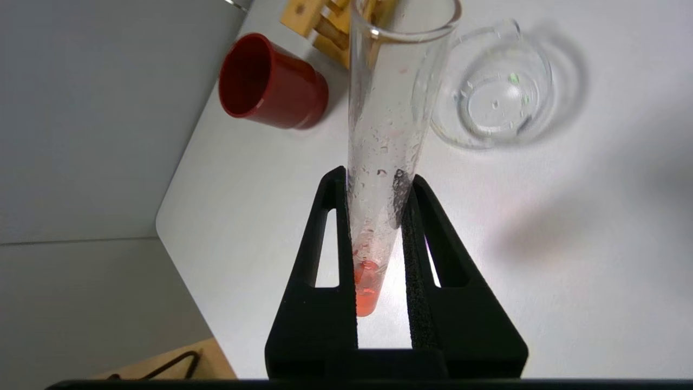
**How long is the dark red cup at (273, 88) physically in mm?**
Roughly 112 millimeters at its longest.

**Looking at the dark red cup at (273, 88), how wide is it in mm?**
Somewhere near 74 millimeters.

